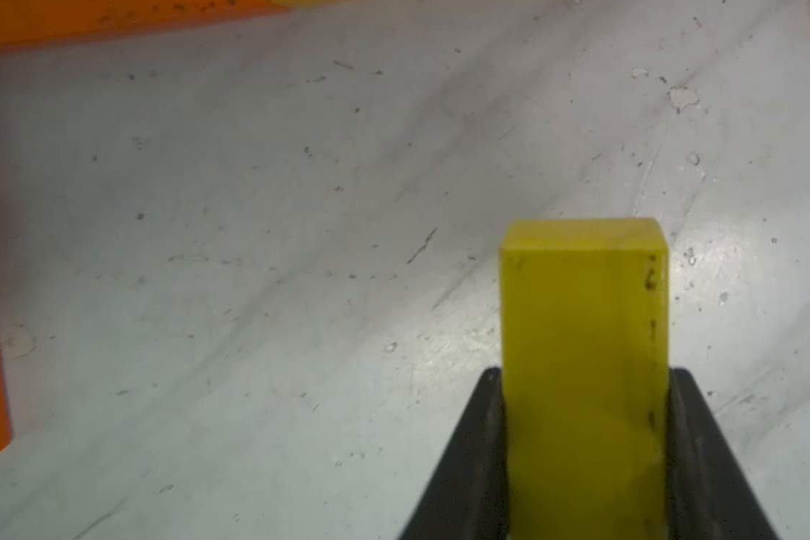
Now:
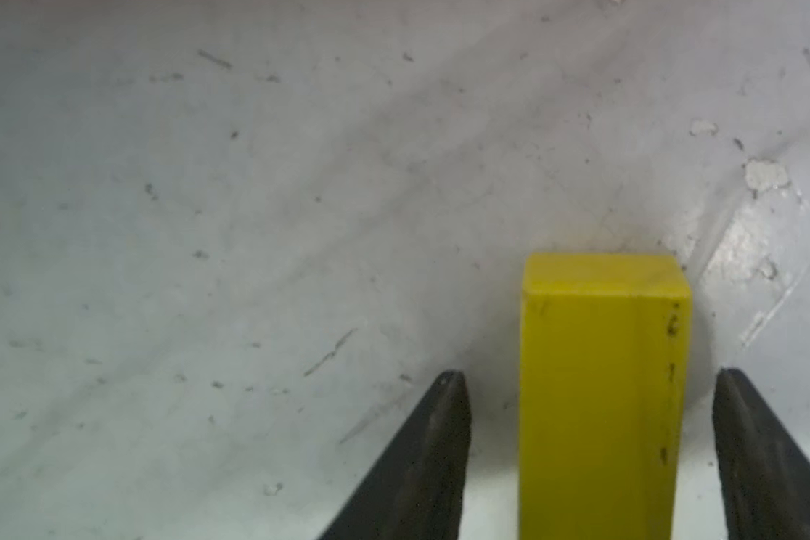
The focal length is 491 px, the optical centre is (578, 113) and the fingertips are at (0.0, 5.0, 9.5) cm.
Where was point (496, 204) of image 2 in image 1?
[519, 135]
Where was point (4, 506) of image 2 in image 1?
[217, 379]
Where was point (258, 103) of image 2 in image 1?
[370, 89]
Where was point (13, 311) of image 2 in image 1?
[224, 240]
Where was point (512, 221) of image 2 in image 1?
[529, 144]
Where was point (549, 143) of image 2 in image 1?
[547, 92]
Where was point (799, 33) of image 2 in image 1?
[689, 8]
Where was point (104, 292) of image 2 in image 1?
[279, 220]
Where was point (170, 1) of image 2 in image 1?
[317, 33]
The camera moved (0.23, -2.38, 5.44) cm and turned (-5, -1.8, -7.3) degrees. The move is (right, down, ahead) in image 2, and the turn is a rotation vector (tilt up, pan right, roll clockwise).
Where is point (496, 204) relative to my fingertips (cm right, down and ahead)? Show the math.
In image 1: (519, 135)
Lens distortion: small
Without the rotation = (519, 135) rotated by (5, 1.8, 7.3) degrees = (535, 86)
Parallax in y = 86 - 204 = -118 px
Pixels from centre = 86 - 113 = -27 px
Depth = (focal length * move down - pixels from centre * move ahead) / parallax = (491 * (-2.38) - (-27) * 5.44) / (-118) = (-1168.58 - (-146.88)) / (-118) = -1021.7 / (-118) = 8.7 cm
Right of the camera = (x - centre x) * depth / focal length = (496 - 578) * 8.7 / 491 = -1.5 cm
Down from the camera = (y - centre y) * depth / focal length = (204 - 113) * 8.7 / 491 = 1.6 cm
Offset = (right, down, depth) - fingertips = (-1.5, 1.6, 8.7) - (0.0, 5.0, 9.5) = (-1.5, -3.4, -0.8) cm
Between the fingers? no
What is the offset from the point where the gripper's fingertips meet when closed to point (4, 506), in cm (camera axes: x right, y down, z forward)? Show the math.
In image 1: (217, 379)
Lens distortion: small
Without the rotation = (217, 379) rotated by (5, 1.8, 7.3) degrees = (227, 278)
Parallax in y = 278 - 506 = -228 px
Pixels from centre = 278 - 113 = 165 px
Depth = (focal length * move down - pixels from centre * move ahead) / parallax = (491 * (-2.38) - 165 * 5.44) / (-228) = (-1168.58 - 897.6) / (-228) = -2066.18 / (-228) = 9.1 cm
Right of the camera: about -10.7 cm
Down from the camera: about 6.8 cm
Offset = (right, down, depth) - fingertips = (-10.7, 6.8, 9.1) - (0.0, 5.0, 9.5) = (-10.7, 1.8, -0.4) cm
Between the fingers? no
